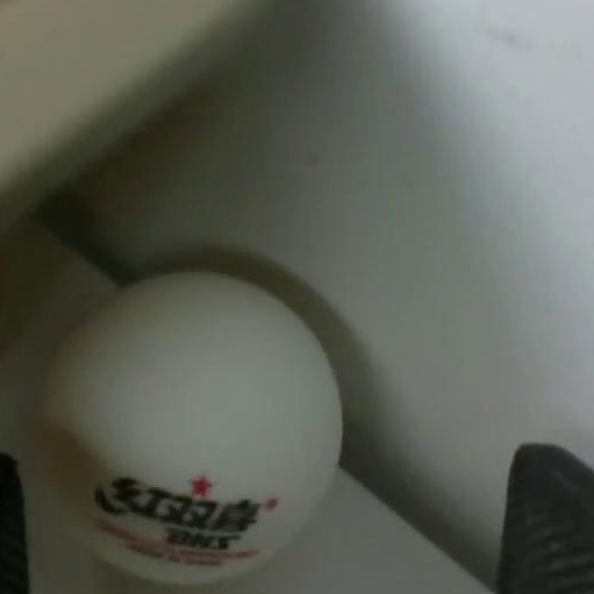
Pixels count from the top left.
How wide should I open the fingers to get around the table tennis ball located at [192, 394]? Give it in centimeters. 3.7cm
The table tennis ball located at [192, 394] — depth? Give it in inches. 4.8in
